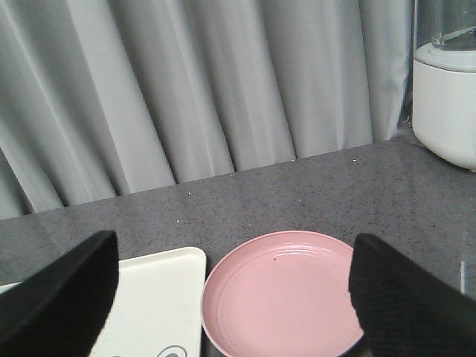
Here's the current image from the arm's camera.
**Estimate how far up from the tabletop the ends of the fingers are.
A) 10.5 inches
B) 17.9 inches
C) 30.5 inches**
A

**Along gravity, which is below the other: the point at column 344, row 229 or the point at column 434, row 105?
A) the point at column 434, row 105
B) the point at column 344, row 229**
B

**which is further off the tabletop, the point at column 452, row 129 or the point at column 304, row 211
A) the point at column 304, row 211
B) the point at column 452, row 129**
B

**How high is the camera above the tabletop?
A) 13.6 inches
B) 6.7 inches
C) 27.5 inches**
A

